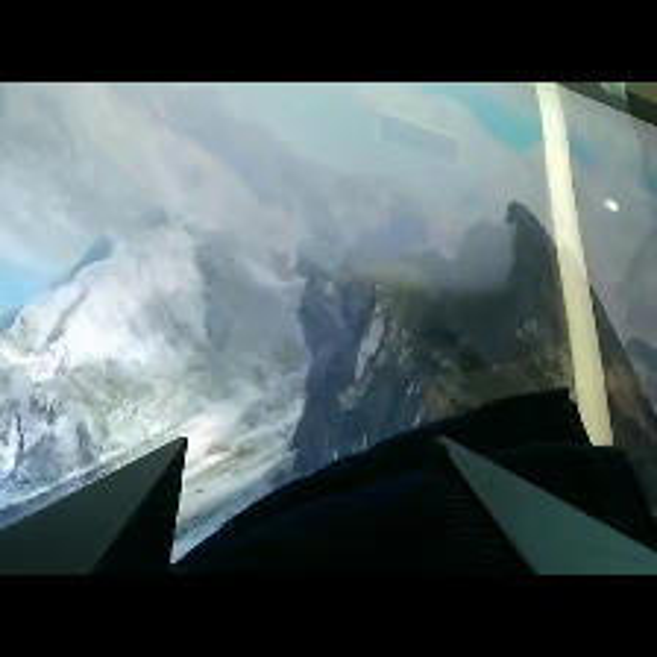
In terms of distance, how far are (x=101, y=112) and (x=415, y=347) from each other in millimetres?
313

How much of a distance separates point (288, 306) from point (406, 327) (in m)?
0.10

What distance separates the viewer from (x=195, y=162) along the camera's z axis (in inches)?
22.49

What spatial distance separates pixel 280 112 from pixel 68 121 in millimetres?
185

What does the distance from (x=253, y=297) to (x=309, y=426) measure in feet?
0.34

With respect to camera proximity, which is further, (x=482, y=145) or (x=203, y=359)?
(x=482, y=145)

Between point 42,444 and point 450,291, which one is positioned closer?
point 42,444

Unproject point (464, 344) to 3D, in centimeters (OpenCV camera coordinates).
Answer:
(13.0, 0.4, 57.9)

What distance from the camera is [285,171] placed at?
60.0 centimetres

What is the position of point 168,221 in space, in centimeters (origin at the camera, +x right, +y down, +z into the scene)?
(-10.4, -9.0, 53.4)

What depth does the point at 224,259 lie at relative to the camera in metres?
0.53

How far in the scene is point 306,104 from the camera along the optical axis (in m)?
0.65

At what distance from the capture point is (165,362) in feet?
1.56

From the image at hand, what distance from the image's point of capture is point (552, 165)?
2.393ft

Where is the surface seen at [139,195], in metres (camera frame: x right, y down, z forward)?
(-0.127, -0.111, 0.537)

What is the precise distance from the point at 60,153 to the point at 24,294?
0.418 ft

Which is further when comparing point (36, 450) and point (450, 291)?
point (450, 291)

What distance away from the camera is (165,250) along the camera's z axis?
520 millimetres

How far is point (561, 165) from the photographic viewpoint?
28.91 inches

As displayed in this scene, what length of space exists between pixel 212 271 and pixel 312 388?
115 millimetres

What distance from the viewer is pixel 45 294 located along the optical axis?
1.552ft
